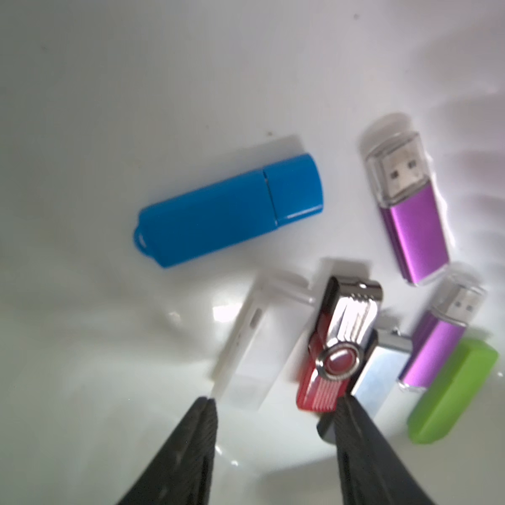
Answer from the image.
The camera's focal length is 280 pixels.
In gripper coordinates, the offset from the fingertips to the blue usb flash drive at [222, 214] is 16 millimeters to the left, 60 millimeters up and 13 millimeters forward.
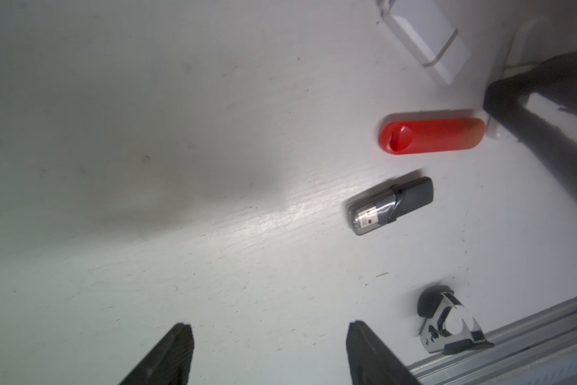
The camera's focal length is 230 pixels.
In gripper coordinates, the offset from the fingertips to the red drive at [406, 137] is 74 millimeters to the right, 61 millimeters up and 67 millimeters forward.
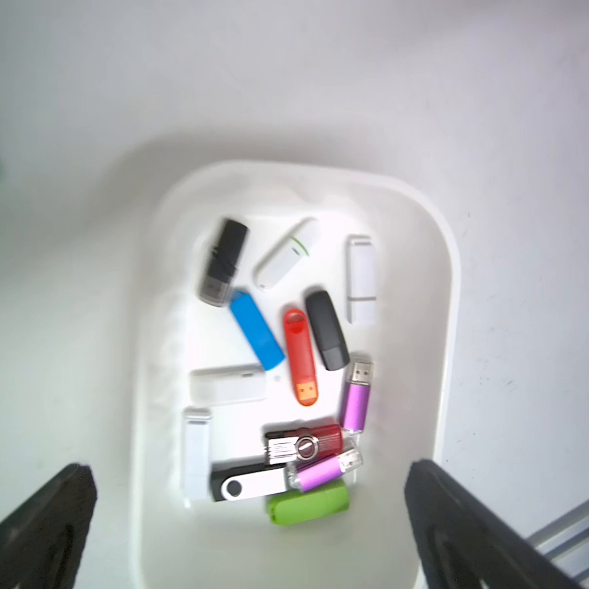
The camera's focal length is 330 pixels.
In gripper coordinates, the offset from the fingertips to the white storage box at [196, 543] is 43 millimeters to the left, 182 millimeters down and 79 millimeters forward.
